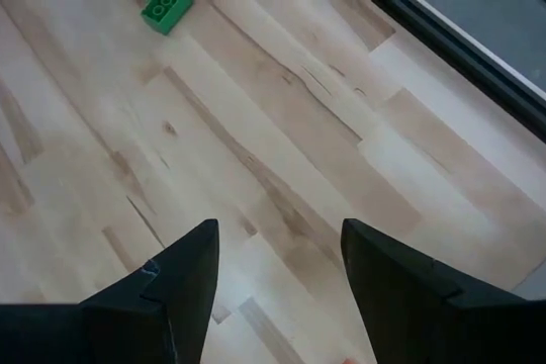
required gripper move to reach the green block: Left: 12.0 cm; up: 10.0 cm; forward: 33.5 cm
